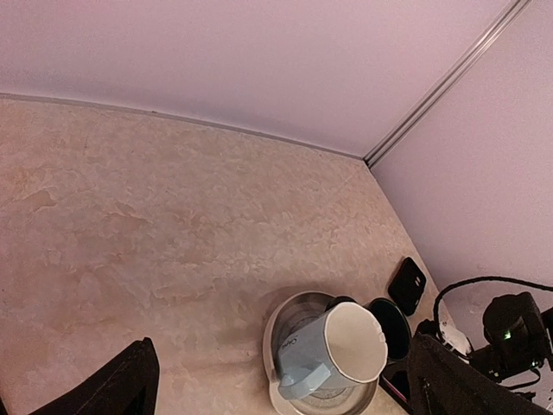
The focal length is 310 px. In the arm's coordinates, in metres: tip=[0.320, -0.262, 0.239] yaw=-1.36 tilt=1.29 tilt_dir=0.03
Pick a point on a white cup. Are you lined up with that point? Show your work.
White cup: at (327, 359)
Going straight down, the gripper lands at: (151, 407)
Error right in the image ≈ 0.120 m
Error up in the image ≈ 0.046 m
Image right, in the arm's axes = (cos(yaw), sin(yaw)) = (cos(-1.36), sin(-1.36)) = (0.209, -0.978)
Image up, in the arm's axes = (-sin(yaw), cos(yaw)) = (0.978, 0.209)
Move = error right · image right + error up · image up = 0.120 · (0.209, -0.978) + 0.046 · (0.978, 0.209) = (0.070, -0.108) m
Target = tip + move = (0.320, -0.262) + (0.070, -0.108) = (0.390, -0.370) m
Length of the move = √(0.070² + (-0.108)²) = 0.129 m
Lined up (within 0.02 m)? 0.129 ≥ 0.02, so no
